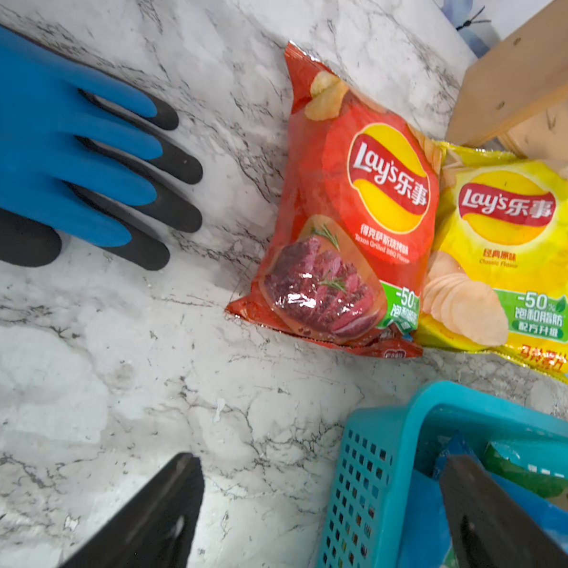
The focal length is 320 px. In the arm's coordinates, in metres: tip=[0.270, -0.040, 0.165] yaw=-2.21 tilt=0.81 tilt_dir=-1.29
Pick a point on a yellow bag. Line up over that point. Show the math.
Yellow bag: pixel (499, 295)
Where the gripper would land: (204, 393)
Gap right in the image: about 0.213 m
Gap up in the image: about 0.067 m
Image right, in the arm's axes = (cos(yaw), sin(yaw)) = (cos(-2.21), sin(-2.21)) = (-0.597, -0.803)
Image up, in the arm's axes = (-sin(yaw), cos(yaw)) = (0.803, -0.597)
Move = gap right * image right + gap up * image up = 0.213 * (-0.597, -0.803) + 0.067 * (0.803, -0.597) = (-0.073, -0.211) m
Goal = tip + move = (0.270, -0.040) + (-0.073, -0.211) = (0.197, -0.251) m
Length of the move = sqrt((-0.073)^2 + (-0.211)^2) = 0.223 m
Lined up already (within 0.02 m)? 0.223 >= 0.02, so no
